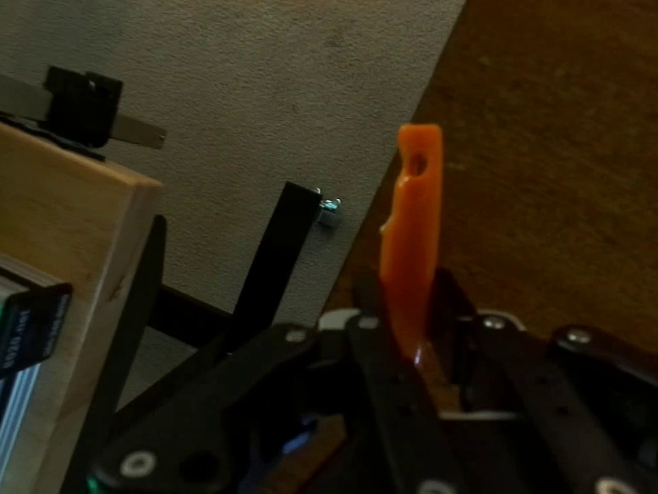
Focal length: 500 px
Question: Identify the one closer to the camera: the handle seen at (x=415, y=219) or the surface at (x=179, y=255).
A. the handle seen at (x=415, y=219)
B. the surface at (x=179, y=255)
Answer: A

Question: please estimate depth for the surface at (x=303, y=46)
A. 61 inches
B. 37 inches
C. 22 inches
D. 100 inches
Answer: B

Question: Camera distance of the surface at (x=421, y=82)?
A. 36 inches
B. 66 inches
Answer: A

